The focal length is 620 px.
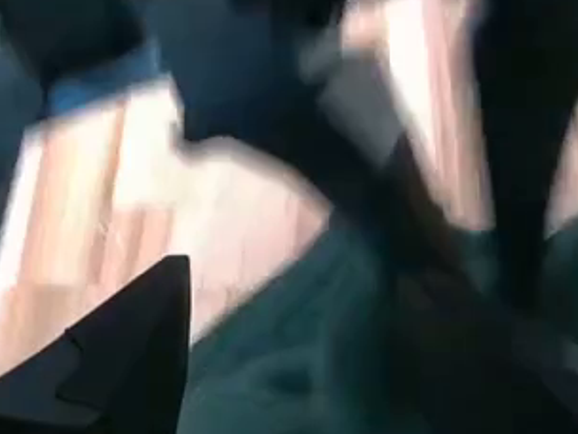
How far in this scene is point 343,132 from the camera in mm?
107

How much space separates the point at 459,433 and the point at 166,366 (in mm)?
41

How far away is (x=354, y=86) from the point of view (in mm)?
123

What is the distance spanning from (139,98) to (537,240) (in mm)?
235

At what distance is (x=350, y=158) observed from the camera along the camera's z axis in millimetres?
111

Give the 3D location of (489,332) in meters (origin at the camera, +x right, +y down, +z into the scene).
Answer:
(0.025, 0.014, 0.081)

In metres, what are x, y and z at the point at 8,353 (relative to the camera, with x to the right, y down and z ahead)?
(-0.121, 0.058, 0.257)

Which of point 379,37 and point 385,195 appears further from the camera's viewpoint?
point 379,37

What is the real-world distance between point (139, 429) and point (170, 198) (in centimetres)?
21.6

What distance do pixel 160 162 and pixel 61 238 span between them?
0.190 feet

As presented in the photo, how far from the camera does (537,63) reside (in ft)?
0.32

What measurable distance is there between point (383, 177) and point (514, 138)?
24mm

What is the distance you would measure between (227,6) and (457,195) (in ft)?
0.62

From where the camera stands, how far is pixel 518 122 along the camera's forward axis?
0.10m

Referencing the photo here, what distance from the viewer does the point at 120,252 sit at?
0.27 metres

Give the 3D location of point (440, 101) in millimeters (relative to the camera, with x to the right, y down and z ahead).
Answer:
(69, -54, 289)

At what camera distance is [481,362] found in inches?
3.16

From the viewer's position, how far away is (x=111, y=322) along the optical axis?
0.253 ft

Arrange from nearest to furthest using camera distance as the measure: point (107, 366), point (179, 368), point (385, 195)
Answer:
1. point (107, 366)
2. point (179, 368)
3. point (385, 195)

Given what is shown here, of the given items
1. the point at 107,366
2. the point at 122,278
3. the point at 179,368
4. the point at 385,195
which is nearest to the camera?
the point at 107,366

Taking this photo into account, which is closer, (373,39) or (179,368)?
(179,368)

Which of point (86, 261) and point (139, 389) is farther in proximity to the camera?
point (86, 261)

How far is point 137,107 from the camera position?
1.003 feet
